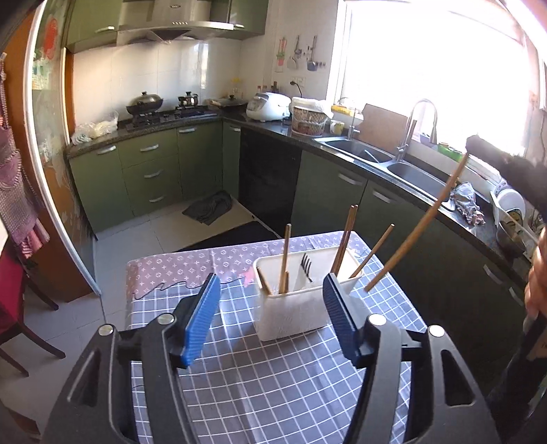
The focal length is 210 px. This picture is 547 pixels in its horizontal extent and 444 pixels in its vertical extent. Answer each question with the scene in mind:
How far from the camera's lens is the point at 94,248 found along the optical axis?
124.8 cm

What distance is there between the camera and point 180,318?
3.04 inches

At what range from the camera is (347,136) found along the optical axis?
1.304 metres

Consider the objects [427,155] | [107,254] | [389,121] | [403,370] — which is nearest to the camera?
[403,370]

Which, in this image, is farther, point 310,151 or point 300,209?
point 300,209

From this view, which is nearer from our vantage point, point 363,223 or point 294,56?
point 363,223

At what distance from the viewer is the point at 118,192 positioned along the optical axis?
1.322 metres

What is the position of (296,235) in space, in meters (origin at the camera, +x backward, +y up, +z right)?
(-1.392, -0.089, 0.150)

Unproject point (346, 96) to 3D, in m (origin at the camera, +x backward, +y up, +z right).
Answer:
(-1.418, 0.991, 0.578)

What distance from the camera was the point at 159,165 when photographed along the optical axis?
1.456 metres

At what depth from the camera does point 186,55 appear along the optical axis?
4.746ft

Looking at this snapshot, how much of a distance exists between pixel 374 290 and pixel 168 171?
163.5 centimetres

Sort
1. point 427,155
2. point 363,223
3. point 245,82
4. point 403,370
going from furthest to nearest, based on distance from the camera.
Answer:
point 245,82, point 427,155, point 363,223, point 403,370

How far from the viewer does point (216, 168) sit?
72.17 inches

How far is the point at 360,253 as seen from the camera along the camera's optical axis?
20.99 inches

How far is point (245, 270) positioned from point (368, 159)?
0.939 meters

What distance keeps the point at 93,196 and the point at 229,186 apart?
1.201 meters

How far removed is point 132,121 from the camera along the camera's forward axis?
1412 millimetres

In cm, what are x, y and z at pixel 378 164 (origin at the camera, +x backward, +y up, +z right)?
(-92.1, 27.9, 50.7)

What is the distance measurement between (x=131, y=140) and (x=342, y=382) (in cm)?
168.0

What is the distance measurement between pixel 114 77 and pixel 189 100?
0.791 meters

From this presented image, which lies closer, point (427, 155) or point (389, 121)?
point (427, 155)

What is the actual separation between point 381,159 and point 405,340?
1211 millimetres
